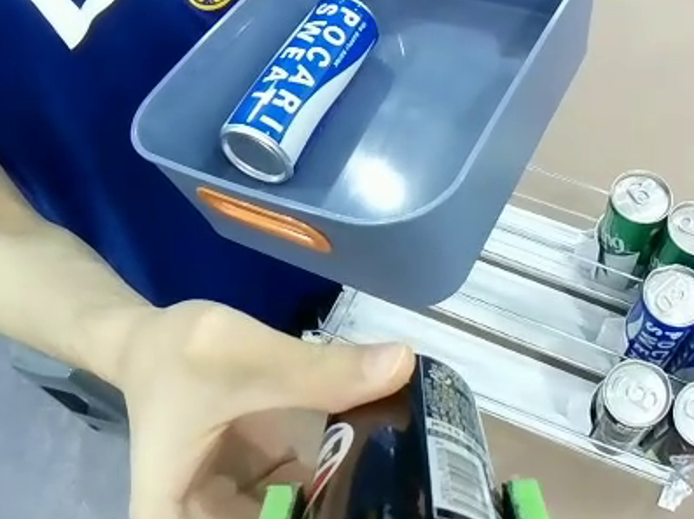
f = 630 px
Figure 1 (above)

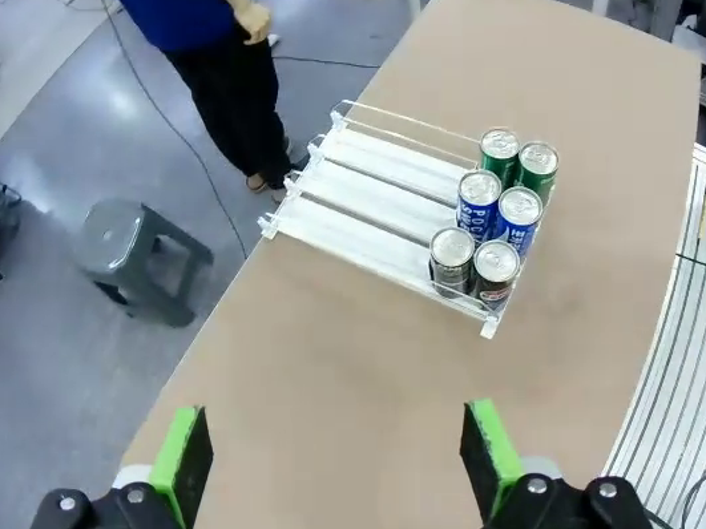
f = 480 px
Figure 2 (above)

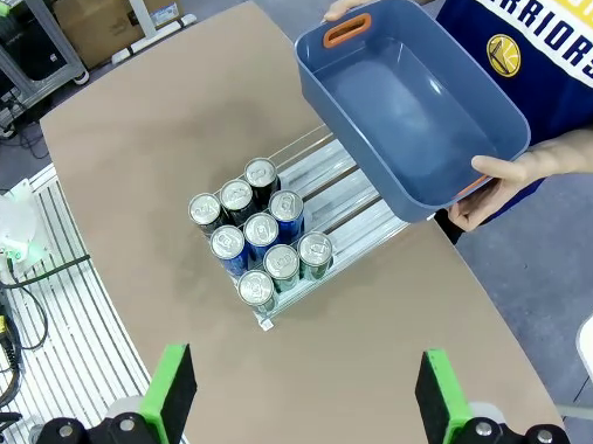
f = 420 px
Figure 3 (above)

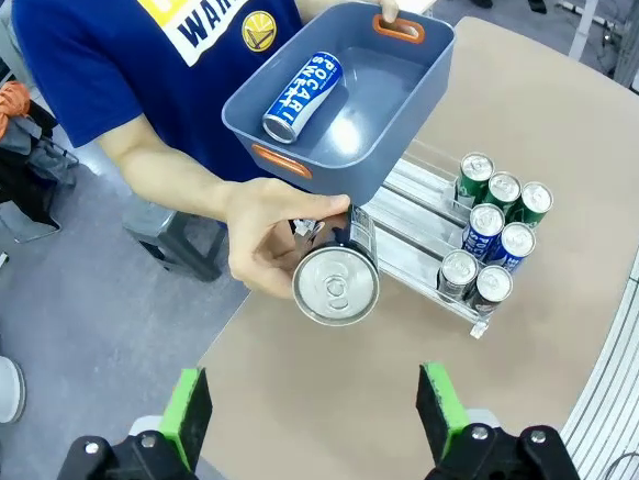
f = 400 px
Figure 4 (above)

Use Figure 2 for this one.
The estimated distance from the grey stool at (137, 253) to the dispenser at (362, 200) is 962 mm.
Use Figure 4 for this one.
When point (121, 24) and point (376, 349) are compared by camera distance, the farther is point (376, 349).
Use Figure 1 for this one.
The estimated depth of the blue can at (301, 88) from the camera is 377 mm.
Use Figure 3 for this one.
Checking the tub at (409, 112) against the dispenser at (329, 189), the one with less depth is the tub.
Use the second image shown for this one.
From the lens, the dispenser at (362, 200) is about 732 mm away.
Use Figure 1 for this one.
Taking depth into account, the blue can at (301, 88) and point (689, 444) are 361 mm apart.
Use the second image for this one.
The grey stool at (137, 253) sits 1401 mm from the camera.
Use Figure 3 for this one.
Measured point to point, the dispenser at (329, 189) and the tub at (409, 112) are 254 mm apart.
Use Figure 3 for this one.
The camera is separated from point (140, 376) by 814 mm.
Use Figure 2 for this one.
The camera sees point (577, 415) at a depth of 560 mm.
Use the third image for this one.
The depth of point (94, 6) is 1625 mm.
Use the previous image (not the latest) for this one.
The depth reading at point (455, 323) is 708 mm.
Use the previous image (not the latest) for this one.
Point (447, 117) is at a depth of 556 mm.
